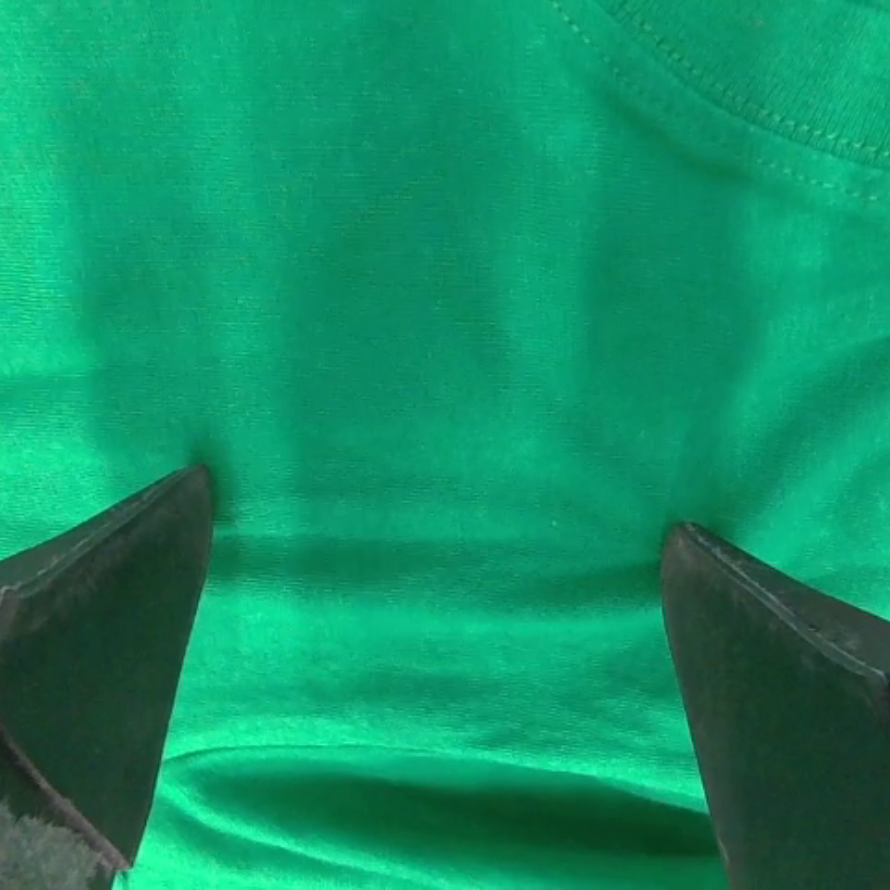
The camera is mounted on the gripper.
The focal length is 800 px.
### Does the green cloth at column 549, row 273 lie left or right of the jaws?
Right

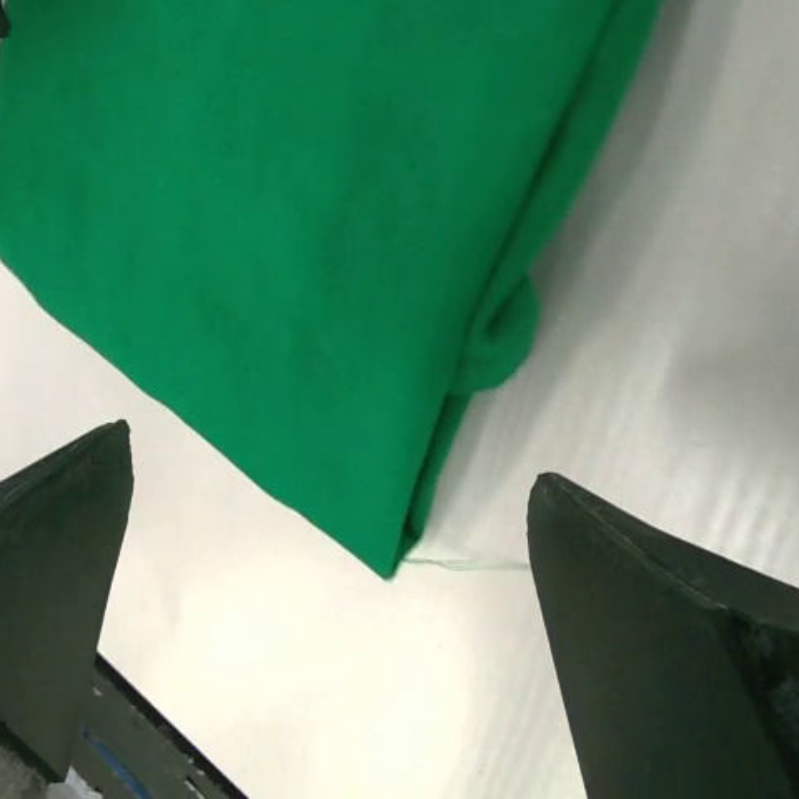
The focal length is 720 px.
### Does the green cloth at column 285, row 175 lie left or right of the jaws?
Left

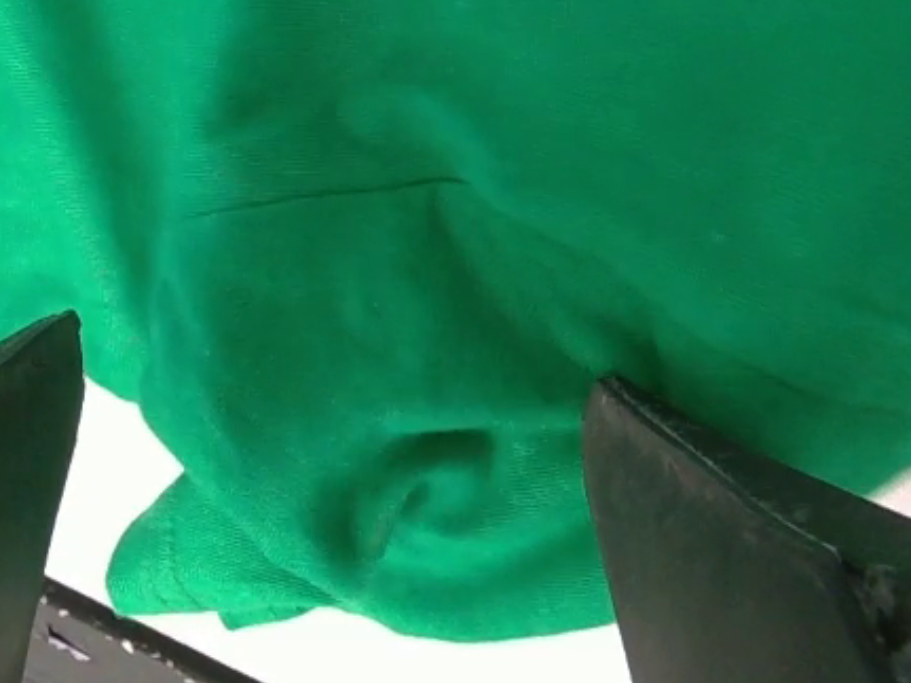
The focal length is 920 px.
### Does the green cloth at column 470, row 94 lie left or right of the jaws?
Right

